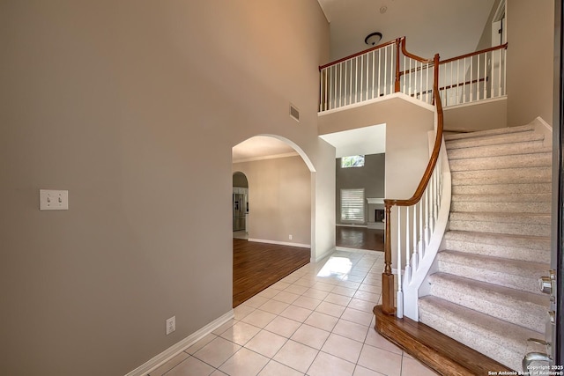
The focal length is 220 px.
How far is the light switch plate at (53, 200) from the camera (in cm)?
120.3
